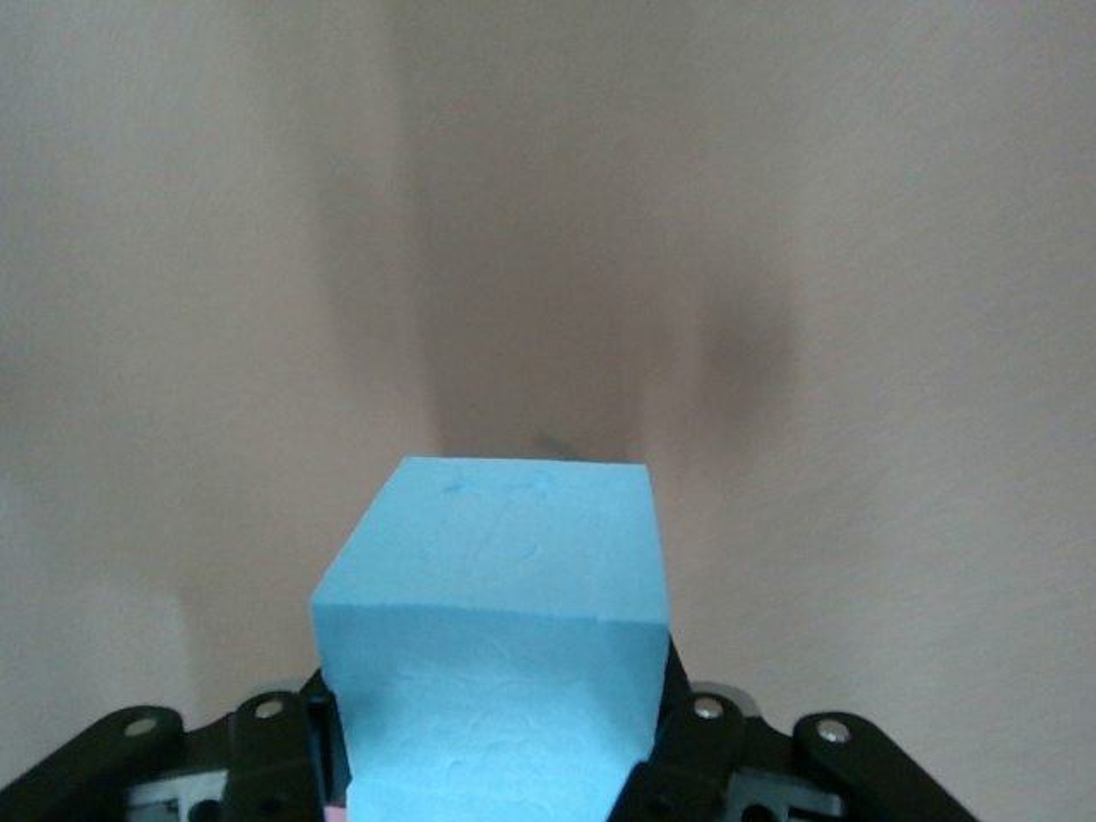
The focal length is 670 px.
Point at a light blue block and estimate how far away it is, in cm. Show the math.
Location: (492, 632)
Edges: (317, 639), (667, 639)
Size in pixels = 667 − 317 = 350 px
Real size ≈ 5.9 cm
Depth = focal length × real size ÷ size in pixels = 670 × 5.9 ÷ 350 = 11.3 cm
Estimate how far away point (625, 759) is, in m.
0.117
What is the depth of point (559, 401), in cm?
21.2
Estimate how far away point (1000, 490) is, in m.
0.179
